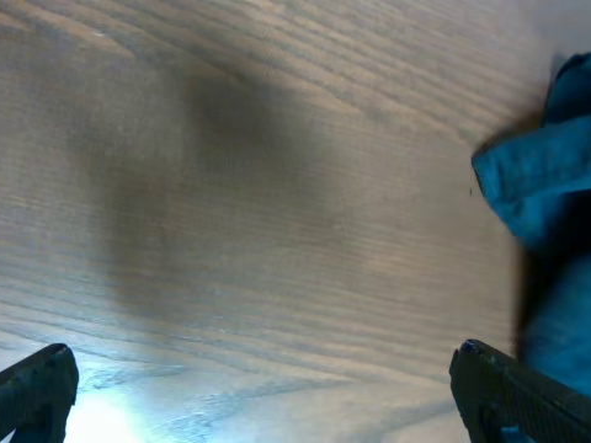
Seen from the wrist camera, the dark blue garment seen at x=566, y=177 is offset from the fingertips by 217 mm right.
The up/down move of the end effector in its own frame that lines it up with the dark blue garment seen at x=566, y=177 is 24 mm down.
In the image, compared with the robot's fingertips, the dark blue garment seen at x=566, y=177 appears higher.
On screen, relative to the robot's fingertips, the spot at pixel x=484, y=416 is lower.
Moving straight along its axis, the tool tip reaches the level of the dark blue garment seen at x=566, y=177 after 199 mm.
